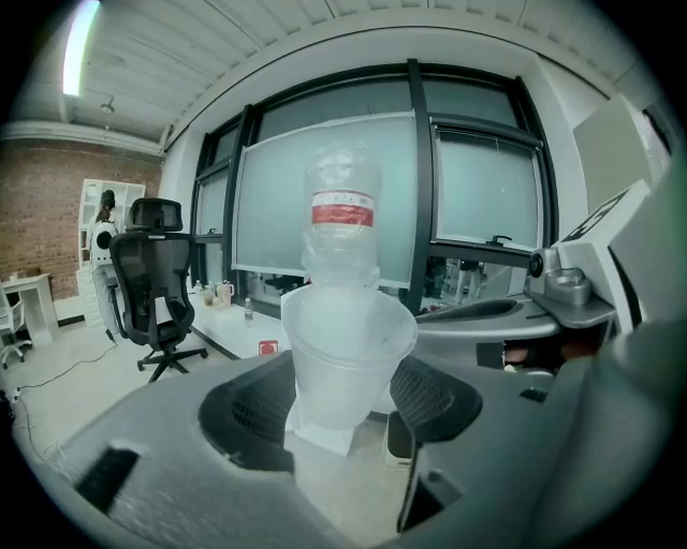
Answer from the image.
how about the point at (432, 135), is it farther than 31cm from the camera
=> Yep
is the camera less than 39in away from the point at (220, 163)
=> Nope
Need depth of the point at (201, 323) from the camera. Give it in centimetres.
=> 128.0cm
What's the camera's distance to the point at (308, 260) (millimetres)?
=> 513mm
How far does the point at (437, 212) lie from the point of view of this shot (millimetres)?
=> 829mm
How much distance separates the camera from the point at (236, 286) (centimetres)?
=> 149.4cm
